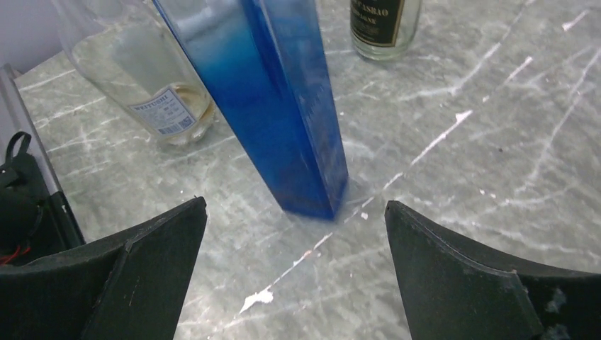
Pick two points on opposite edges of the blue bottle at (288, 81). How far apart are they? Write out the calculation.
True size ≈ 7.0 cm
Edges: (227, 119), (324, 59)
Size in the image = √((324 - 227)² + (119 - 59)²) = 114 px
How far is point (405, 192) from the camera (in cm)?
32.2
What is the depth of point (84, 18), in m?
0.25
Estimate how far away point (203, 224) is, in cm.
14.8
